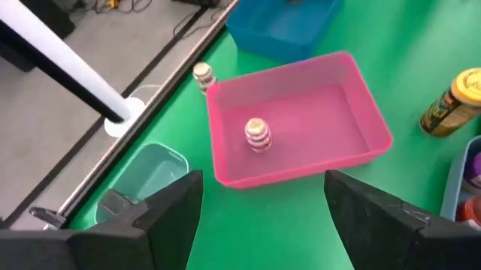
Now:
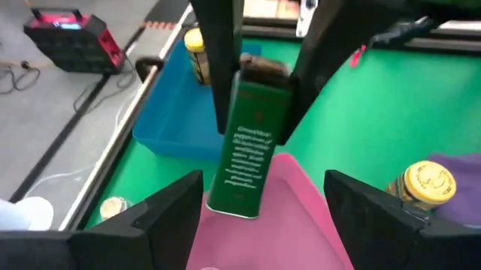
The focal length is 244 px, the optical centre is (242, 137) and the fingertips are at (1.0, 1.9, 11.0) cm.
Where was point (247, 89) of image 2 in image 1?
out of view
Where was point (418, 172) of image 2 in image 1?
[466, 76]
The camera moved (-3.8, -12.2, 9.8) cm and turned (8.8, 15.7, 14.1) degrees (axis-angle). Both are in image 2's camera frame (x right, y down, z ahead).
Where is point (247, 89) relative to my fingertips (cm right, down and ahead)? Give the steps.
Same point in image 1: out of view, so can't triangulate
Estimated depth ≈ 10.7 cm
Right of the camera = (x − centre x) × depth ÷ focal length = (247 − 242) × 10.7 ÷ 244 = 0.2 cm
Down from the camera = (y − centre y) × depth ÷ focal length = (89 − 137) × 10.7 ÷ 244 = -2.1 cm
From the fingertips = (right, down, depth) − fingertips = (0.2, -2.1, 10.7) − (1.0, 1.9, 11.0) = (-0.8, -4.0, -0.3) cm
If I closed now, would that point be between the fingertips? no
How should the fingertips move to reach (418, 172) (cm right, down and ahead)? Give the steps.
Same point in image 1: (466, 76)
Lens distortion: small
Corrected for the turn = (466, 76) rotated by (-8.8, -15.7, -14.1) degrees = (349, 86)
Parallax in y = 86 − 172 = -86 px
Pixels from centre = 86 − 137 = -51 px
Depth = (focal length × move down − pixels from centre × move ahead) ÷ parallax = (244 × (-12.2) − (-51) × 9.8) ÷ (-86) = (-2976.8 − (-499.8)) ÷ (-86) = -2477 ÷ (-86) = 28.8 cm
Right of the camera ≈ 21.0 cm
Down from the camera ≈ 4.3 cm
From the fingertips = (right, down, depth) − fingertips = (21.0, 4.3, 28.8) − (1.0, 1.9, 11.0) = (20.0, 2.4, 17.8) cm
If I closed now, would that point be between the fingertips? no
